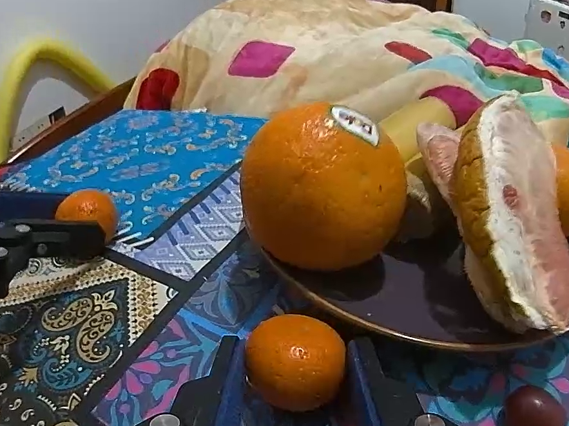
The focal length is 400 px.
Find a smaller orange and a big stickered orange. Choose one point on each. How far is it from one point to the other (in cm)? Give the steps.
Smaller orange: at (294, 354), depth ~ 11.5 cm
Big stickered orange: at (323, 185), depth ~ 13.0 cm
Gap in the image plane ~ 5.3 cm
Depth gap = 13.0 - 11.5 = 1.5 cm
Total distance = sqrt(gap in the image plane**2 + depth gap**2) = sqrt(5.3**2 + 1.5**2) = 5.5 cm
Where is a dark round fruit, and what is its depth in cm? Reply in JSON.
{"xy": [534, 417], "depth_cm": 11.2}
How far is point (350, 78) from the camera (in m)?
0.491
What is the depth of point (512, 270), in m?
0.114
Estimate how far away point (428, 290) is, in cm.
16.6
